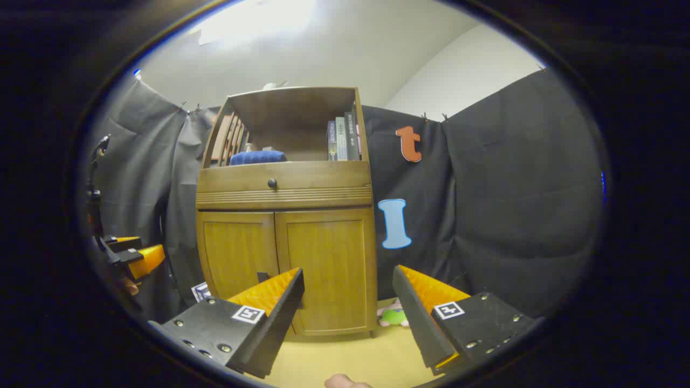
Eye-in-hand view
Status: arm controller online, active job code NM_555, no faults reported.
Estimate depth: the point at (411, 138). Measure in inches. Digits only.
30.7
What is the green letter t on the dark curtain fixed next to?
The letter t isn't green but orange-red, and it's on the dark curtain to the right of the cabinet.
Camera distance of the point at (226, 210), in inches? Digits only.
12.5
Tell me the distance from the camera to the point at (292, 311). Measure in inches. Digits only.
3.8
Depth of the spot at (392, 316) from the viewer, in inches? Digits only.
16.5
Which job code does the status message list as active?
The active job code is NM_555.
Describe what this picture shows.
A fisheye view past two open black and orange gripper jaws shows a wooden cabinet with books and a blue item on its open shelf, in front of dark curtains with a letter t and another letter-shaped cutout on them.
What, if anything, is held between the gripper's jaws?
The gripper isn't holding anything; its jaws are open and empty.
